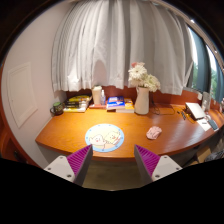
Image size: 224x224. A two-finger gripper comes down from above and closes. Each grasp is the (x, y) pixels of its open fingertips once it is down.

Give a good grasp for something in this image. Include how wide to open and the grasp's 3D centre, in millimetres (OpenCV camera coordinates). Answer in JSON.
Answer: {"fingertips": [[147, 130], [159, 137]], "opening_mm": 88, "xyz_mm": [248, 131, 470]}

